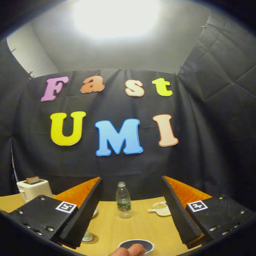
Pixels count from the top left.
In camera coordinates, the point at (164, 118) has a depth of 91.2 centimeters.
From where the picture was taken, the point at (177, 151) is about 83.0 centimeters away.
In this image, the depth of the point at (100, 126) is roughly 88.8 centimeters.
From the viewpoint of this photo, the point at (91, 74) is 110.4 centimeters away.
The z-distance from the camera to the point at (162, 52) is 140.2 centimeters.
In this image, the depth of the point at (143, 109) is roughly 95.3 centimeters.
